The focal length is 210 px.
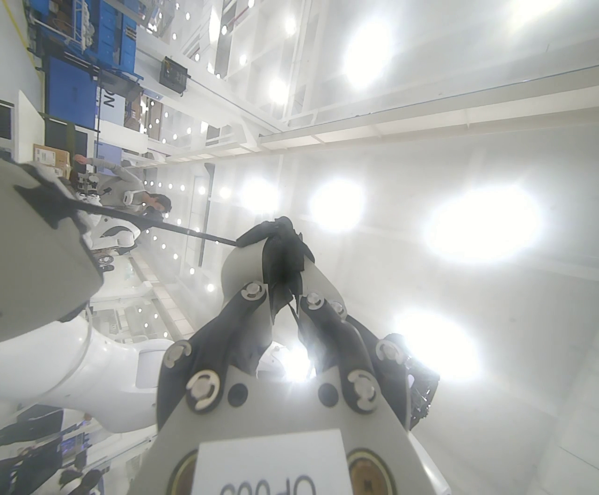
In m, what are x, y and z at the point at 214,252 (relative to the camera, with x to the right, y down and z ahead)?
(-2.225, 0.208, 6.297)

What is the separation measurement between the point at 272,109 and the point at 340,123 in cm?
199.3

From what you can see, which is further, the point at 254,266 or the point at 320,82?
the point at 320,82

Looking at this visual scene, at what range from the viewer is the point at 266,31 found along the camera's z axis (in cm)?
496.9

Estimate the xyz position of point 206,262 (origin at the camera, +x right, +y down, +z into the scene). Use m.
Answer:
(-2.553, 0.523, 6.523)

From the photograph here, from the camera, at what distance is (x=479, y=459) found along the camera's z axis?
11.546 feet

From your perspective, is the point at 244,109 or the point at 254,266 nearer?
the point at 254,266

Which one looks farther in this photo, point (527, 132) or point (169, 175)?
point (169, 175)

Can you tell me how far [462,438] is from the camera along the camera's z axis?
364.8 centimetres

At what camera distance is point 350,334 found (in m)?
0.079

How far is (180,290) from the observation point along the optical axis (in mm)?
7530

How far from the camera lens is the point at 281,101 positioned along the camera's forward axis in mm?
5067

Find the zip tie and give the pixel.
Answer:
(149, 223)

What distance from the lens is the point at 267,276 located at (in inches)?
4.28

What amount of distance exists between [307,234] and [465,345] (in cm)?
376.5

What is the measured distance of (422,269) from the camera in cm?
409.9

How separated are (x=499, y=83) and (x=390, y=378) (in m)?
5.034

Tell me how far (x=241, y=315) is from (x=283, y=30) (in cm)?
677.7
